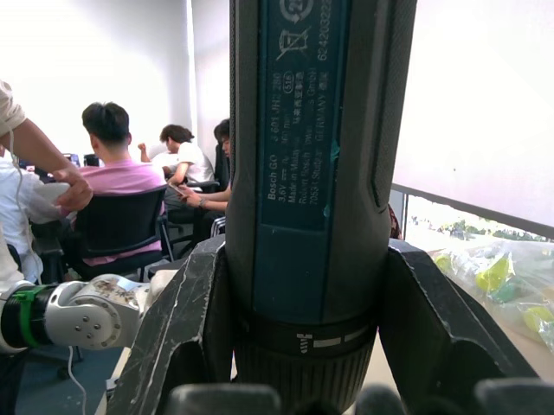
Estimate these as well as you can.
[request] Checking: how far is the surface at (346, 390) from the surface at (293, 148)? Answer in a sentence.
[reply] They're about 2.4 inches apart.
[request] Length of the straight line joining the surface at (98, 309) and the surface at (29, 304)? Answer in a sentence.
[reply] My estimate is 2.4 inches.
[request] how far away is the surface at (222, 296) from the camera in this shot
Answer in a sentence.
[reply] It's 2.8 inches away.
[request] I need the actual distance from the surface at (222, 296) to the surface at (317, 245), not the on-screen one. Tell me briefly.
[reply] Estimated: 0.9 inches.
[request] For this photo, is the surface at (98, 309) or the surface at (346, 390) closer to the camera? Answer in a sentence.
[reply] That would be the surface at (346, 390).
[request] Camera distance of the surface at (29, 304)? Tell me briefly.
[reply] Estimated at 12.6 inches.
